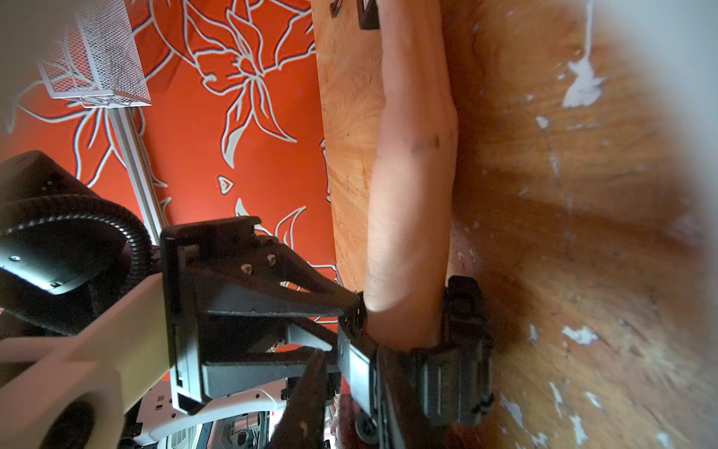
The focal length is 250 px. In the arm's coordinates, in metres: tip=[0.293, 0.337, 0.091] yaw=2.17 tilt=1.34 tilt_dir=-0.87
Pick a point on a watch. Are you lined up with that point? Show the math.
Watch: pixel (462, 350)
Going straight down, the gripper lands at: (433, 343)
Error right in the image ≈ 0.006 m
Error up in the image ≈ 0.001 m
Image right, in the arm's axes = (cos(yaw), sin(yaw)) = (cos(2.17), sin(2.17)) = (-0.564, 0.826)
Image up, in the arm's axes = (-sin(yaw), cos(yaw)) = (-0.826, -0.564)
Move = error right × image right + error up × image up = 0.006 × (-0.564, 0.826) + 0.001 × (-0.826, -0.564) = (-0.004, 0.004) m
Goal = tip + move = (0.293, 0.337) + (-0.004, 0.004) = (0.289, 0.341) m
Length of the move = √((-0.004)² + 0.004²) = 0.006 m
Lined up (within 0.02 m)? 0.006 < 0.02, so yes
